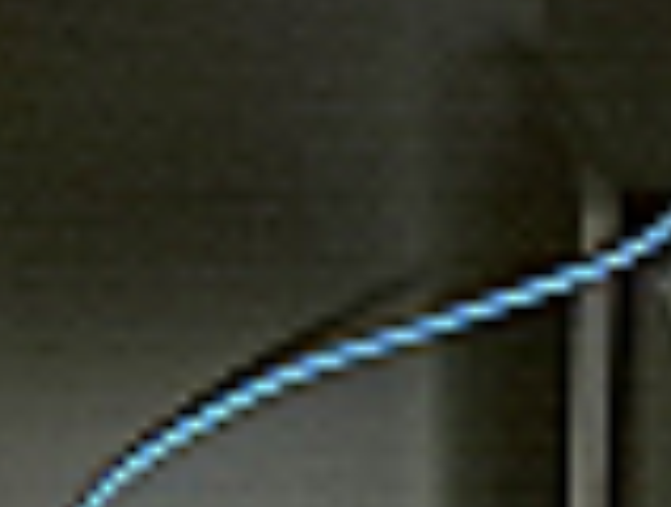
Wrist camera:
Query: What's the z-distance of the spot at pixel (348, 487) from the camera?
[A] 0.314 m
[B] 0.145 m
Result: A
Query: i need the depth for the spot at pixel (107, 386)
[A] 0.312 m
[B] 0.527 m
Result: A
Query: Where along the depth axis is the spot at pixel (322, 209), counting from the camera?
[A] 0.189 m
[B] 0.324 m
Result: B
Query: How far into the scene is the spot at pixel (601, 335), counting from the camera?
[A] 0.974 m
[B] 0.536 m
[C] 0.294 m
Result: C
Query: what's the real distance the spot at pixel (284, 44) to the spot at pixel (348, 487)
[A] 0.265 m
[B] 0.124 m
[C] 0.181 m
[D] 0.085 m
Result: B
